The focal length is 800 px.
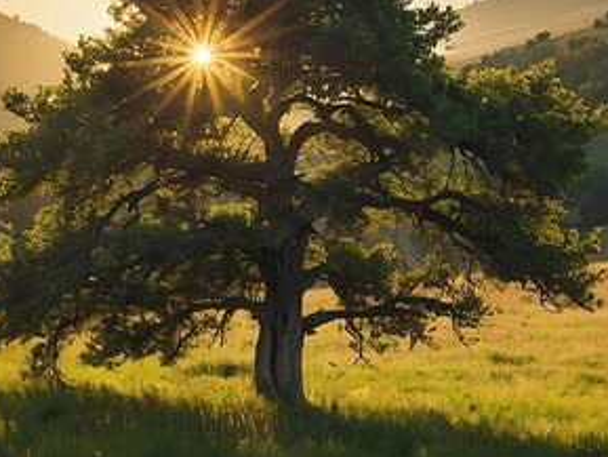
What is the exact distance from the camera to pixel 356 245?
592 inches

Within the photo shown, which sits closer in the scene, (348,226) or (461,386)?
(348,226)

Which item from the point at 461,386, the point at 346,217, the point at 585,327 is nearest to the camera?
the point at 346,217

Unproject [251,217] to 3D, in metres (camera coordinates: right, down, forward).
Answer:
(-0.90, -0.17, 13.73)

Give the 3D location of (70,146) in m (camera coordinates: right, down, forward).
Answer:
(-3.63, -1.26, 12.61)

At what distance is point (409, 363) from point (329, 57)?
52.3 ft

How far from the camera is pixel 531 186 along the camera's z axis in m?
13.4

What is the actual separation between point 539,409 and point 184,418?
657cm

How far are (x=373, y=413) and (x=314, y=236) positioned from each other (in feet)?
14.1

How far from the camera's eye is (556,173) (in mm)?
13069

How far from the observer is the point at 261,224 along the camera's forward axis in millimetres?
13119

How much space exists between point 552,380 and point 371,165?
11136 mm

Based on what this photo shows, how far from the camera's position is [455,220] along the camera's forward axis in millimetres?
14287

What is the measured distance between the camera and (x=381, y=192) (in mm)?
13931

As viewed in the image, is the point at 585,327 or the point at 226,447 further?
the point at 585,327

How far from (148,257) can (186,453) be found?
18.8 ft

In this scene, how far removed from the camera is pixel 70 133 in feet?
40.2

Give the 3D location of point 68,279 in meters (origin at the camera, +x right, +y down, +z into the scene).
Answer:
(-3.37, 0.73, 11.44)

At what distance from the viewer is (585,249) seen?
43.0ft

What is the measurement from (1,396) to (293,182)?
5.64m

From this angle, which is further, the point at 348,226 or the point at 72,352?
the point at 72,352

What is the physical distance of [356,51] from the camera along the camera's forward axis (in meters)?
12.3

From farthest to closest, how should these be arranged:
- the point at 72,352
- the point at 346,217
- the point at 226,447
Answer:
the point at 72,352 > the point at 346,217 > the point at 226,447
